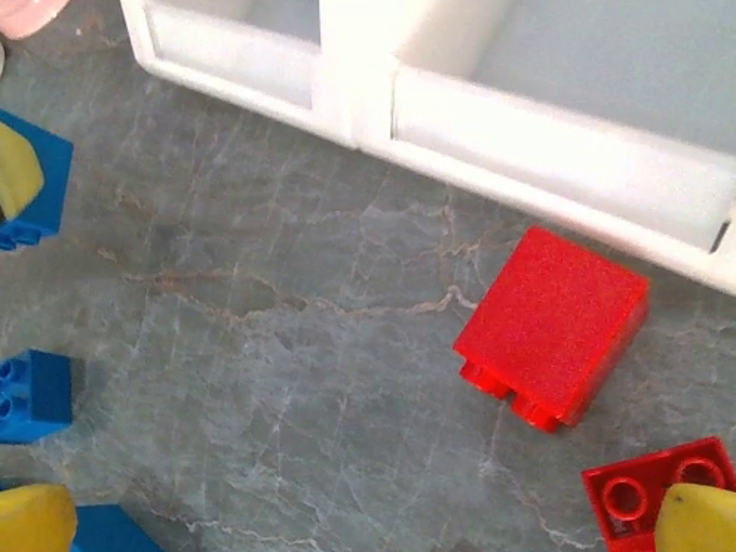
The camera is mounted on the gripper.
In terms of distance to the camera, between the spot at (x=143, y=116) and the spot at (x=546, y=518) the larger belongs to the spot at (x=143, y=116).
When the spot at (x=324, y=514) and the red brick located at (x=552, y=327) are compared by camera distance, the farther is the spot at (x=324, y=514).
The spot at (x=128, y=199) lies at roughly 268 mm from the camera.
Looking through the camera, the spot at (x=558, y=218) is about 149 mm away.
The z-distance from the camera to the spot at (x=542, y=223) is 180 mm.
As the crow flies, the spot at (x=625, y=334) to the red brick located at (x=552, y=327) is 19 mm.
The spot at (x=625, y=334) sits 142 mm from the camera.
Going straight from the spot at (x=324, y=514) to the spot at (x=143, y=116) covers 205 mm.
